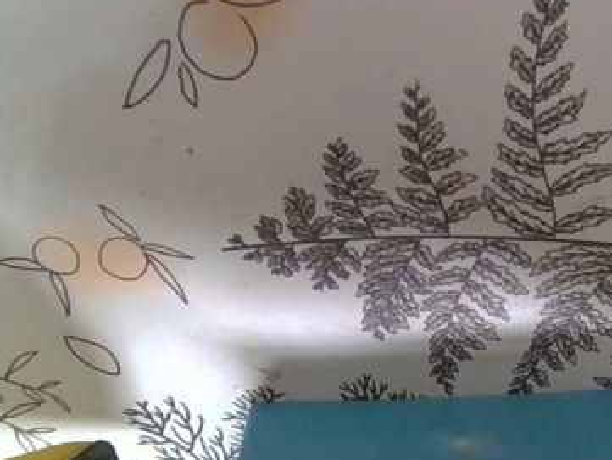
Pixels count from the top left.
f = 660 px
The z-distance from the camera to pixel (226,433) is 108 mm.
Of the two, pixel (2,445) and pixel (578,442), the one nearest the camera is pixel (578,442).
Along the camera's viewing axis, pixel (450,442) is 92 mm out.
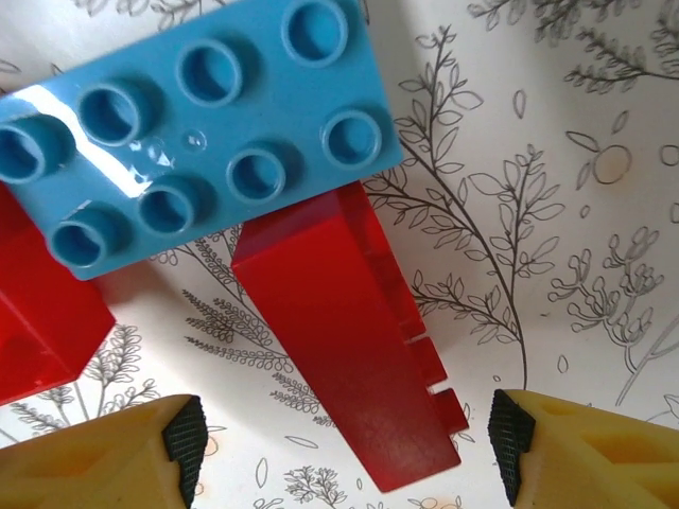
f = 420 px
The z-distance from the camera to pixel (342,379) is 74 mm.
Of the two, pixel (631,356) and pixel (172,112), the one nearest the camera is pixel (172,112).
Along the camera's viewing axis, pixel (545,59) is 83 mm out.
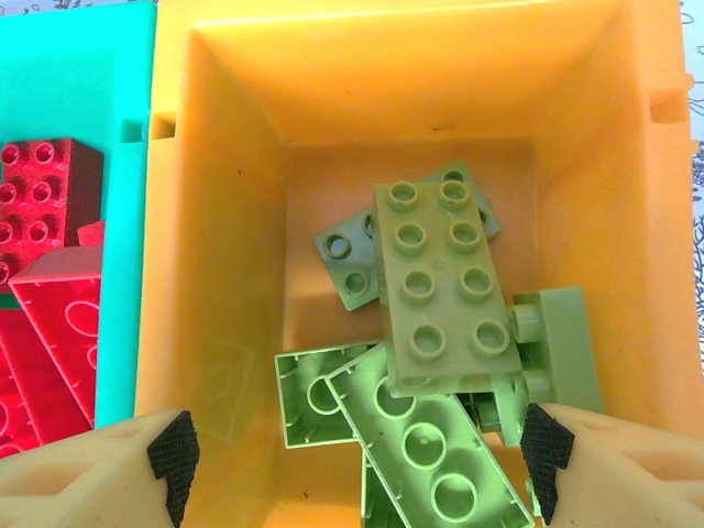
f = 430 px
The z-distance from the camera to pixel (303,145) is 172 mm.
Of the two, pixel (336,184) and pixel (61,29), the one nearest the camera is pixel (61,29).
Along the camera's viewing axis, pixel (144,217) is 104 mm out.
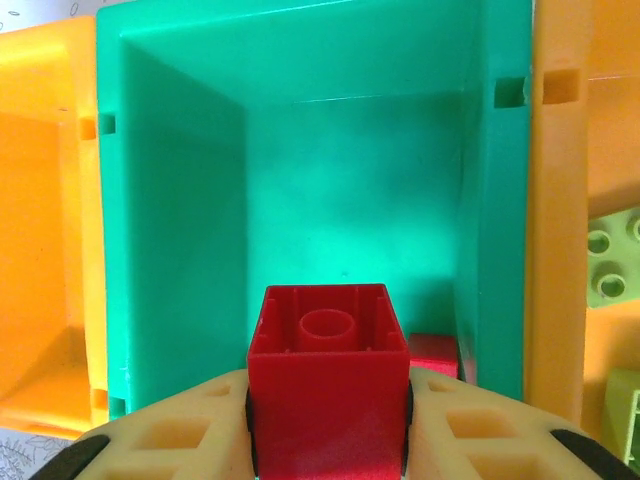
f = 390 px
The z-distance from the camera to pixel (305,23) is 109 mm.
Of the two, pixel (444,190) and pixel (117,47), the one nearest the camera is pixel (117,47).
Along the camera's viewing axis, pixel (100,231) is 121 mm out.
